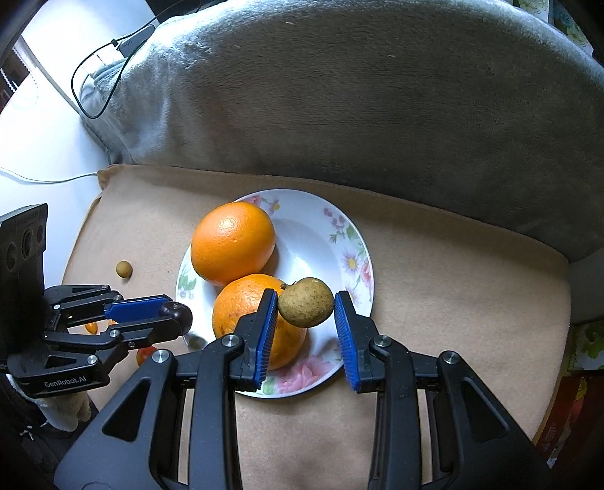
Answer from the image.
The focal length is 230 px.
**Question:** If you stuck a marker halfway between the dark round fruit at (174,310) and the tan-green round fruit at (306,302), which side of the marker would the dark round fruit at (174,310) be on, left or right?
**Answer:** Left.

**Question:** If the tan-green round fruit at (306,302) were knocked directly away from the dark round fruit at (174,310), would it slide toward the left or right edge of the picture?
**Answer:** Right.

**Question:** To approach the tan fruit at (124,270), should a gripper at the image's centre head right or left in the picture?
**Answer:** Left.

